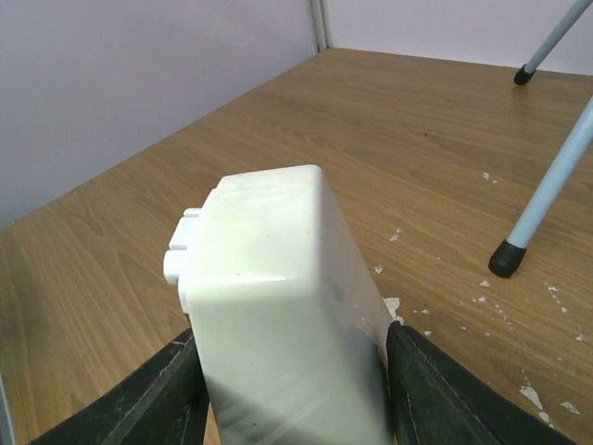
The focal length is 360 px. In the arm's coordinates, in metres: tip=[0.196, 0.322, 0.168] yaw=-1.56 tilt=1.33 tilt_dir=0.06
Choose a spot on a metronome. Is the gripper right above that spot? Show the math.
Metronome: at (279, 307)
Where the gripper would land: (299, 348)
Error right in the picture ≈ 0.003 m
Error up in the picture ≈ -0.010 m, after correcting for the viewing angle (in raw pixels, the point is above the landing spot)
Picture right, in the arm's axes = (cos(yaw), sin(yaw)) = (cos(-1.56), sin(-1.56)) = (0.011, -1.000)
Picture up, in the arm's axes = (-sin(yaw), cos(yaw)) = (1.000, 0.011)
Move = error right * picture right + error up * picture up = 0.003 * (0.011, -1.000) + (-0.010) * (1.000, 0.011) = (-0.010, -0.003) m
New position = tip + move = (0.196, 0.322) + (-0.010, -0.003) = (0.186, 0.319) m
Length of the move = sqrt((-0.010)^2 + (-0.003)^2) = 0.010 m
Lined up (within 0.02 m)? 0.010 < 0.02, so yes
